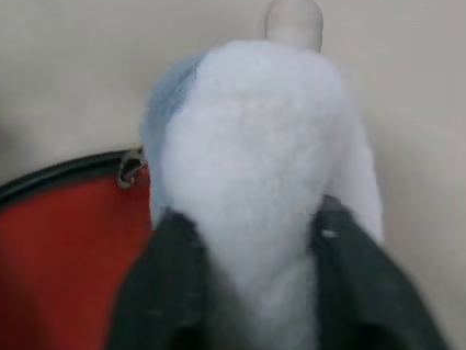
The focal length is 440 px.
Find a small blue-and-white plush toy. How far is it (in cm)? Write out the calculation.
Location: (252, 130)
Endpoints: (212, 49), (317, 334)
Size in the image = √((317 - 212)² + (334 - 49)²) = 304 px
Actual size ≈ 5.6 cm
Depth = focal length × actual size / size in the image = 440 × 5.6 / 304 = 8.1 cm
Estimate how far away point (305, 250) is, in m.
0.075
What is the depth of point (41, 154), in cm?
18.1
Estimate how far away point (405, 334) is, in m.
0.061
